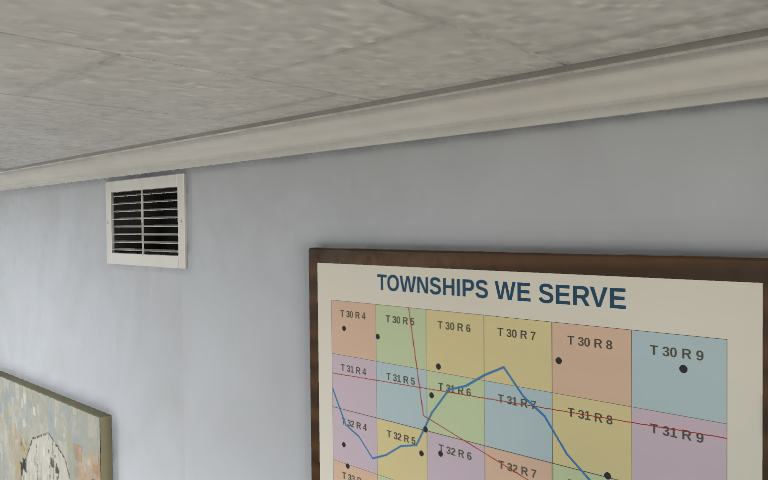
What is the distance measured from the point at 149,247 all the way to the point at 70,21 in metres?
1.217

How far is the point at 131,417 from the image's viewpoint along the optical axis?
1638 millimetres

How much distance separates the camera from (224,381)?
53.67 inches

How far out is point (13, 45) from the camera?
67.1cm

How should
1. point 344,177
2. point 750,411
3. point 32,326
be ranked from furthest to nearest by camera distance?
point 32,326 → point 344,177 → point 750,411

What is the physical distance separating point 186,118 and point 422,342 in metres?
0.546

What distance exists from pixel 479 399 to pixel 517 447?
7.9 centimetres

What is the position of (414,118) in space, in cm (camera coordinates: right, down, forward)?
(4.4, -17.5, 97.5)

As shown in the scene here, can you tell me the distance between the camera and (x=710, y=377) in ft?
2.334

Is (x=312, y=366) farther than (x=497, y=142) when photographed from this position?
Yes

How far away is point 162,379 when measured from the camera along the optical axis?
1.532 m

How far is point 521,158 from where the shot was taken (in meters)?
0.884

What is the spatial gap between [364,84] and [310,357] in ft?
1.629

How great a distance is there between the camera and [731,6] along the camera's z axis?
0.575 meters

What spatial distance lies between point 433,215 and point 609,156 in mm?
276

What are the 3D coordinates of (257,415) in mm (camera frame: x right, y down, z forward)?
(-242, 335, 1290)

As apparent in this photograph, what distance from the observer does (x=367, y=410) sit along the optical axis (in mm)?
1059

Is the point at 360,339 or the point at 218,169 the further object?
the point at 218,169

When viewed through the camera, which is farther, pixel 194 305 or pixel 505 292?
pixel 194 305

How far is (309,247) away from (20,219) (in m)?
1.374

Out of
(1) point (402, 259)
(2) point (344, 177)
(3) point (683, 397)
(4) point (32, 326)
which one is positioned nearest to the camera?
(3) point (683, 397)

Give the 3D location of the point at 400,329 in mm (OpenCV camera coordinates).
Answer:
(25, 134, 1008)

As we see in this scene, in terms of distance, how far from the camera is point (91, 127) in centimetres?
122.4
